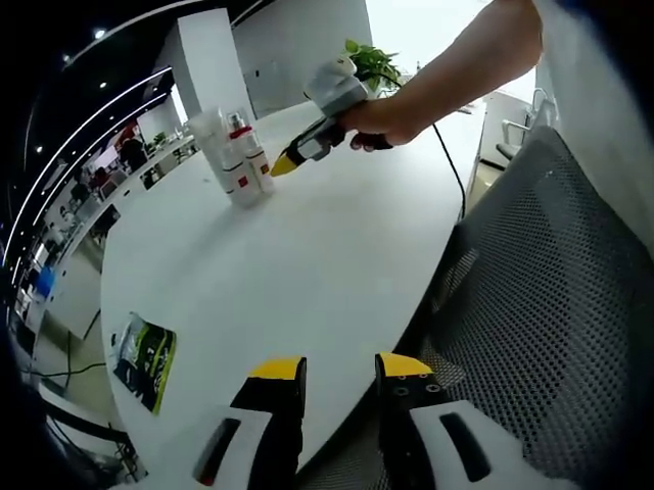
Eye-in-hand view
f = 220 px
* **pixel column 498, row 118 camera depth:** 131.8 cm
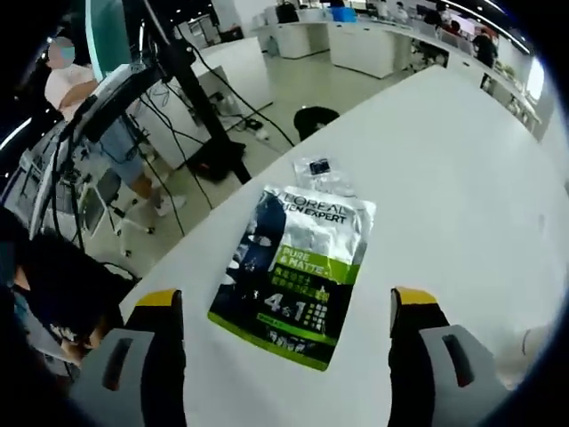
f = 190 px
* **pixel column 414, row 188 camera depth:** 17.0 cm
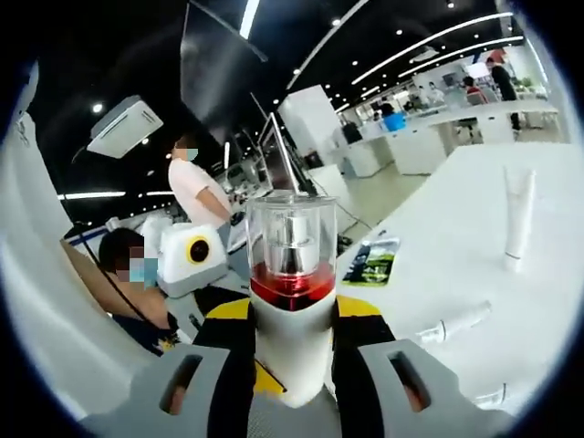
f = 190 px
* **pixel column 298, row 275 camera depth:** 8.6 cm
